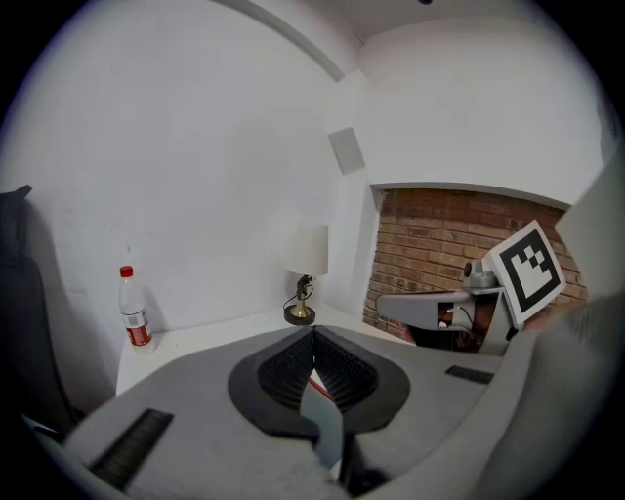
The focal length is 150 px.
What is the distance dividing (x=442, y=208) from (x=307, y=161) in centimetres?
74.8

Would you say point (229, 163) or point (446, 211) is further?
point (446, 211)

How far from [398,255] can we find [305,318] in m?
0.631

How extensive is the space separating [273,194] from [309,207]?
19.1 cm

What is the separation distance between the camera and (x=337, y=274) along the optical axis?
2.713 ft

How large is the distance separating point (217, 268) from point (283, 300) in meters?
0.332

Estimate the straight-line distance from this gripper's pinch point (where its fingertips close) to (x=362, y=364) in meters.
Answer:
0.054

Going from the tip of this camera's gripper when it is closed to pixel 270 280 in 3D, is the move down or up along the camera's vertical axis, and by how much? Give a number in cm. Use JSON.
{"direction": "down", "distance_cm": 7.8}

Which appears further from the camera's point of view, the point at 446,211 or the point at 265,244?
the point at 446,211

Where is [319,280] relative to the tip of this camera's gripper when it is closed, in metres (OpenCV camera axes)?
(0.021, 0.126, 0.711)

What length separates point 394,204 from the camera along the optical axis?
2.695 ft

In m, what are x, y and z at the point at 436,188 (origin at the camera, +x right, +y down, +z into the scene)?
(0.673, -0.335, 0.647)

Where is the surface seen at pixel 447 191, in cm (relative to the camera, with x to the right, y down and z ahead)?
(71.9, -31.0, 60.4)

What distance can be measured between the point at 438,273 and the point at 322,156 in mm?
869

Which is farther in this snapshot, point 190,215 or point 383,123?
point 383,123

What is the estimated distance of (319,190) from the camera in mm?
712

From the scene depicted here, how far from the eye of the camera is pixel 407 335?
153 millimetres

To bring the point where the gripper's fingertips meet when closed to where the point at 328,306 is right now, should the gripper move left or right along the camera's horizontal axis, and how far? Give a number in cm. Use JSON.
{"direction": "right", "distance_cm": 6.4}

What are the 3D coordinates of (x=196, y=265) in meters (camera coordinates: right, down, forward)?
(-0.364, 0.050, 0.383)

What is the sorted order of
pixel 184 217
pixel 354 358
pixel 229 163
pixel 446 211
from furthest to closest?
pixel 446 211 > pixel 229 163 > pixel 184 217 > pixel 354 358

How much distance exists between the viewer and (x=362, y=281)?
0.867 m

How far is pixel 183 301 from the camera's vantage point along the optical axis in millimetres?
356

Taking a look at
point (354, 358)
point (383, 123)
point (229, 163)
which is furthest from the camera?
point (383, 123)

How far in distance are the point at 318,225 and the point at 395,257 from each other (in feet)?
1.870

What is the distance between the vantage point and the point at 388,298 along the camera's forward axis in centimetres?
14.7

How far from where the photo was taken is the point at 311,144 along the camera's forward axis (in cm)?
62.2

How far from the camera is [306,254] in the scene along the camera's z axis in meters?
0.499
